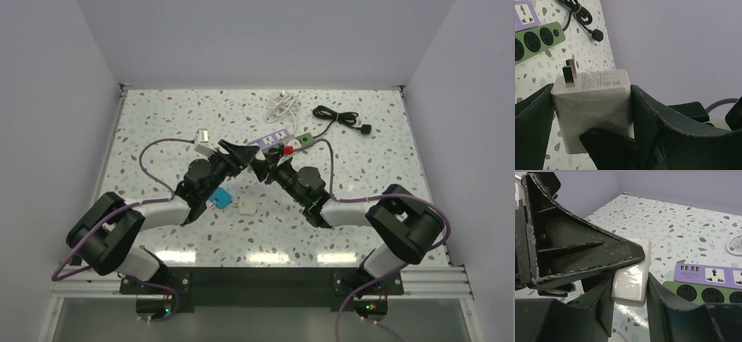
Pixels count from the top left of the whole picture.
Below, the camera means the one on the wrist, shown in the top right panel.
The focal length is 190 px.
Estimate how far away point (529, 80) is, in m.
0.328
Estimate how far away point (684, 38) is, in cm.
71.0
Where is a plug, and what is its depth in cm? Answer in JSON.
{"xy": [595, 104], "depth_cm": 12.7}
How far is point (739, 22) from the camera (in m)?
0.645
